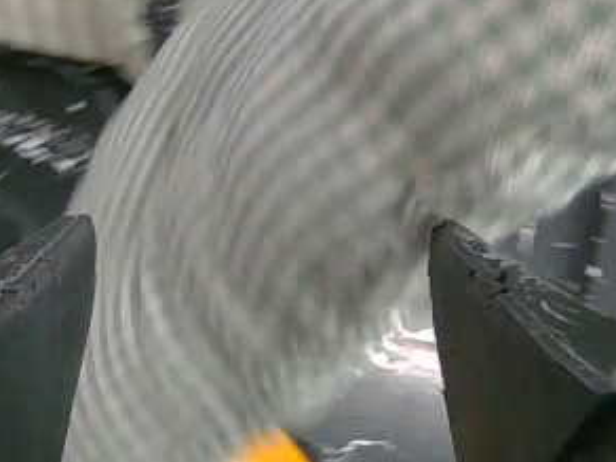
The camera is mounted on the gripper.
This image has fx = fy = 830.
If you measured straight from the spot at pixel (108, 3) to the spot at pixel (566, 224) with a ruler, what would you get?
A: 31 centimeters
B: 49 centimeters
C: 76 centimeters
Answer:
A
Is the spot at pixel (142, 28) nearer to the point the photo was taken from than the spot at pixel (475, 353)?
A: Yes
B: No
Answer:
B
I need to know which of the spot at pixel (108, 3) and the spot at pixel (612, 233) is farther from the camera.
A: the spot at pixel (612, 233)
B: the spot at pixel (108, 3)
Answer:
A
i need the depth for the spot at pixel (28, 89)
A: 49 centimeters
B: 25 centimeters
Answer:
A
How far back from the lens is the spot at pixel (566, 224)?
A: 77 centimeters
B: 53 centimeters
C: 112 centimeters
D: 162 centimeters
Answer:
B
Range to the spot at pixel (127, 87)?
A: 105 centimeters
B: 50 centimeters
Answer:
B
